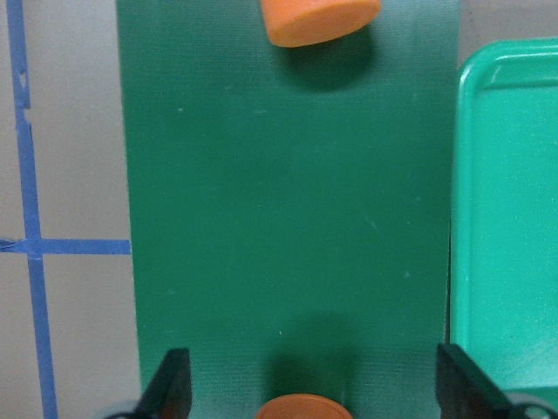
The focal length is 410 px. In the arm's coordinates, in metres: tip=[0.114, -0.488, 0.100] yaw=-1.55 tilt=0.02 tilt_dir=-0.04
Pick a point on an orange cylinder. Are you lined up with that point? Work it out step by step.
Orange cylinder: pixel (295, 22)
Where the gripper would land: (305, 320)
Gap right in the picture ≈ -0.003 m
Gap up in the picture ≈ 0.131 m
Picture right, in the arm's axes = (cos(yaw), sin(yaw)) = (cos(-1.55), sin(-1.55)) = (0.021, -1.000)
Picture up, in the arm's axes = (-sin(yaw), cos(yaw)) = (1.000, 0.021)
Move = gap right × picture right + gap up × picture up = -0.003 × (0.021, -1.000) + 0.131 × (1.000, 0.021) = (0.131, 0.006) m
New position = tip + move = (0.114, -0.488) + (0.131, 0.006) = (0.245, -0.482) m
Distance to move = √(0.131² + 0.006²) = 0.131 m
Lined up (within 0.02 m)? 0.131 ≥ 0.02, so no
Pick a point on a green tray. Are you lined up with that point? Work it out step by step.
Green tray: pixel (504, 211)
Where the gripper would land: (305, 320)
Gap right in the picture ≈ 0.130 m
Gap up in the picture ≈ 0.045 m
Picture right, in the arm's axes = (cos(yaw), sin(yaw)) = (cos(-1.55), sin(-1.55)) = (0.021, -1.000)
Picture up, in the arm's axes = (-sin(yaw), cos(yaw)) = (1.000, 0.021)
Move = gap right × picture right + gap up × picture up = 0.130 × (0.021, -1.000) + 0.045 × (1.000, 0.021) = (0.048, -0.129) m
New position = tip + move = (0.114, -0.488) + (0.048, -0.129) = (0.162, -0.617) m
Distance to move = √(0.048² + (-0.129)²) = 0.138 m
Lined up (within 0.02 m)? 0.138 ≥ 0.02, so no
